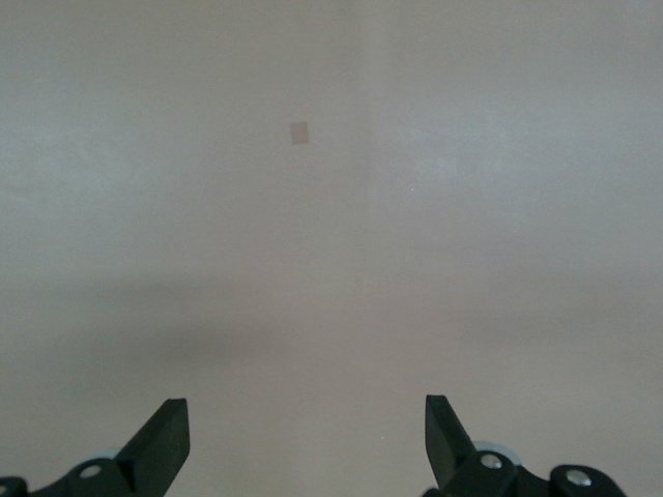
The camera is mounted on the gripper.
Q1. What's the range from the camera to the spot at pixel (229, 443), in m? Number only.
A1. 0.608

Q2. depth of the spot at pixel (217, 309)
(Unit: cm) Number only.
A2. 58.2

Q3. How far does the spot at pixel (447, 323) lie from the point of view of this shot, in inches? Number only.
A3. 23.9

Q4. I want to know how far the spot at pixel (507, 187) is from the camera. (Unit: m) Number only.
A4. 0.587

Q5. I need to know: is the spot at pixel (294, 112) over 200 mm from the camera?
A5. yes

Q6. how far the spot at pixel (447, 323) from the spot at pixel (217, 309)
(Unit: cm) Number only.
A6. 34.2

